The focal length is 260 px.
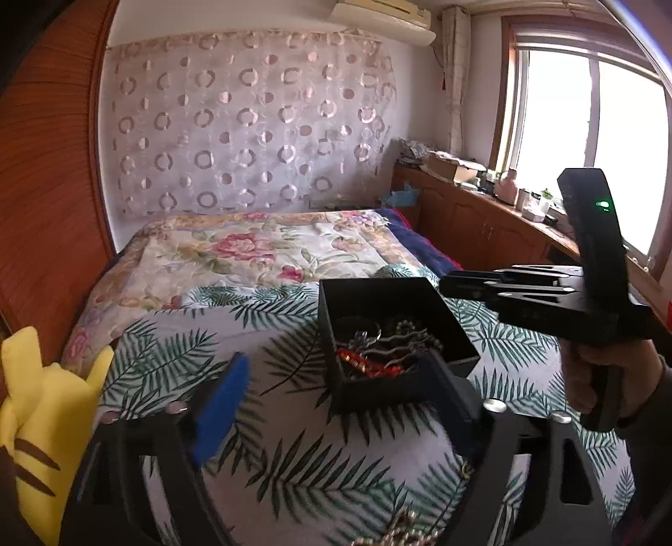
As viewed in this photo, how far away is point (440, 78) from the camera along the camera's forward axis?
5.526ft

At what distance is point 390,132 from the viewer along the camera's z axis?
6.245ft

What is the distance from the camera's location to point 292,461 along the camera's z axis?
16.5 cm

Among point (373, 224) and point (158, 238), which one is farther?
point (373, 224)

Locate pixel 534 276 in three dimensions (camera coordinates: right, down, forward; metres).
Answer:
(0.167, -0.008, 0.172)

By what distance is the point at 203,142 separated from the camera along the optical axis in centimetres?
148.5

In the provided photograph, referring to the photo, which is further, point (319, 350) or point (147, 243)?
point (147, 243)

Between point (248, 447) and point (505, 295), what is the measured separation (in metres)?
0.217

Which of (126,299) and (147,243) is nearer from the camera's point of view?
(126,299)

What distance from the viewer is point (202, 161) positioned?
1.566 m

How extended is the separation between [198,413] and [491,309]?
17.0 cm

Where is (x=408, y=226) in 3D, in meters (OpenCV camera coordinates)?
(0.411, -0.335, 1.404)

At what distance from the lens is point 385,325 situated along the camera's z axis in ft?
0.960

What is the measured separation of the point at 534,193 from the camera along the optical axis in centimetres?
122.0

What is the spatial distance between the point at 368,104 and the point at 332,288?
2061 millimetres

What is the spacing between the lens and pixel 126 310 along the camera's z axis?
0.552 m

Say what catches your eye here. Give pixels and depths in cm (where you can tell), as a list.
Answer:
- black box (441, 311): 25.8 cm
- loose beaded chain (403, 527)
- palm-leaf sheet (294, 471): 15.8 cm

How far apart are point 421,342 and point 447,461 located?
129 mm
